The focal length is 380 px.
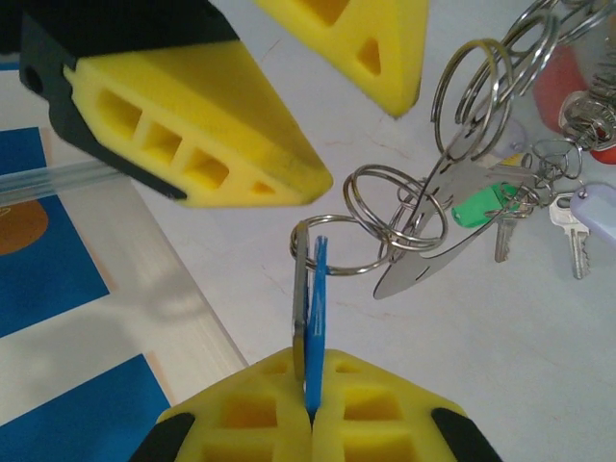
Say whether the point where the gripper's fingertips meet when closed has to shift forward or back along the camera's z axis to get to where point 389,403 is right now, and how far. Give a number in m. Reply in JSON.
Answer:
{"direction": "back", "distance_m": 0.024}

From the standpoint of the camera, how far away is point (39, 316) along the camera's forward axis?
61.0 cm

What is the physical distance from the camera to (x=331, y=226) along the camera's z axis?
1.202 feet

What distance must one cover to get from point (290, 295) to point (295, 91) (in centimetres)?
23.7

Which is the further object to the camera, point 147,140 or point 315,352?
point 147,140

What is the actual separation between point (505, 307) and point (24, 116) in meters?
0.762

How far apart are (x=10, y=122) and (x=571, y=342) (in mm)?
812

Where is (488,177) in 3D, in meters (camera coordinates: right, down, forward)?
(0.105, -0.031, 0.219)

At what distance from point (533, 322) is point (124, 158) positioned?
0.260 meters

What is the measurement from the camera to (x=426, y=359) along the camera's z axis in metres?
0.331

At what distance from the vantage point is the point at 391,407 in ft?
0.227

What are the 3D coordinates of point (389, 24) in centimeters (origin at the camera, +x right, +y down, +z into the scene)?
(1.4, -3.5, 6.5)

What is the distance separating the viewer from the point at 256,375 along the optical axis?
0.251 ft

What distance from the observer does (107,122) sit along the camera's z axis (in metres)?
0.089

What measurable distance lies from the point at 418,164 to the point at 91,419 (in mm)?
584

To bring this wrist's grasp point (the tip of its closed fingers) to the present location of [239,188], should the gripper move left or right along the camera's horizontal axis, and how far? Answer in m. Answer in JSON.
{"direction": "left", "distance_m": 0.019}

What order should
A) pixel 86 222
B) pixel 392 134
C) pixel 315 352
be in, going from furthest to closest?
pixel 86 222 > pixel 392 134 > pixel 315 352

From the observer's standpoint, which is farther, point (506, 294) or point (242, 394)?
point (506, 294)

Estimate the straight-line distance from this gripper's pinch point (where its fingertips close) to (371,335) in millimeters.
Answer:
296

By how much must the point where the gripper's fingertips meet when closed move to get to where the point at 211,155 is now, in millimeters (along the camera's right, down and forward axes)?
(-27, -54, 5)

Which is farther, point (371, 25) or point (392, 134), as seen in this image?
point (392, 134)

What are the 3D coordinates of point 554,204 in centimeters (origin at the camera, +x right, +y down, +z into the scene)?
(14.2, -1.5, 21.6)

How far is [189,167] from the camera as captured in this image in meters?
0.096

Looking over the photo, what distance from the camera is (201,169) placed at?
9.9 cm

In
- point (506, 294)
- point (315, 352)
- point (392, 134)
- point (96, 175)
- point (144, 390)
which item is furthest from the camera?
point (96, 175)

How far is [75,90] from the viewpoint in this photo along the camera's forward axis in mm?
86

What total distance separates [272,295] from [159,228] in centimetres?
39.1
